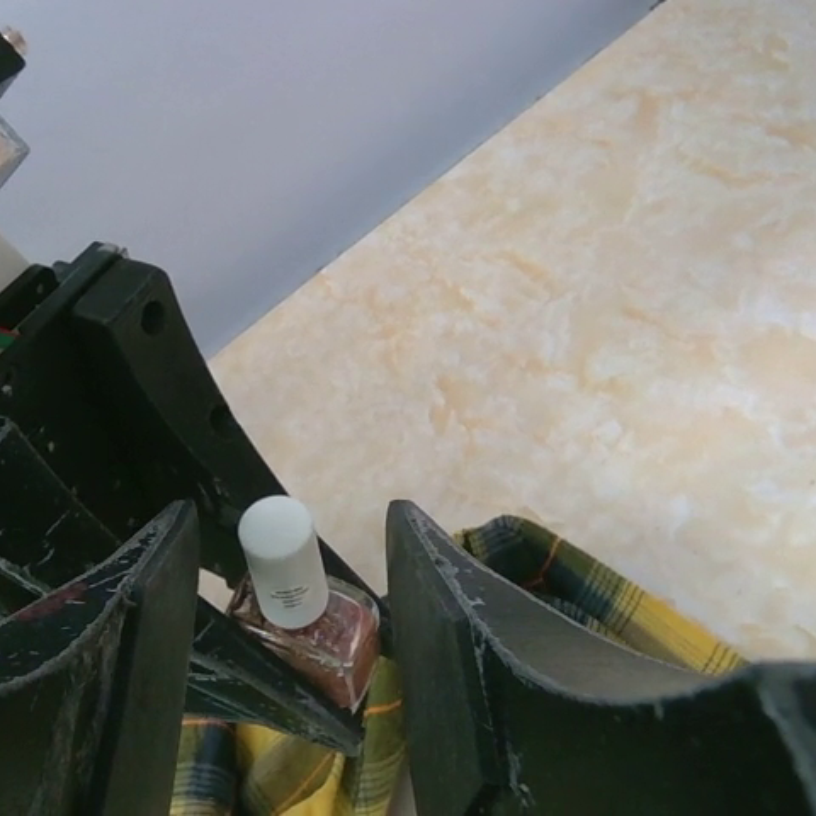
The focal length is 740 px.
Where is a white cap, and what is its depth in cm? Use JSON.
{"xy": [274, 526], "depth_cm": 15.0}
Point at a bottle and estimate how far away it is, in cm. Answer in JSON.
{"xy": [305, 612], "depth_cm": 16.2}
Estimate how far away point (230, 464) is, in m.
0.181
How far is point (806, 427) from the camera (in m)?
0.399
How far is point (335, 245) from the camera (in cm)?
73.0
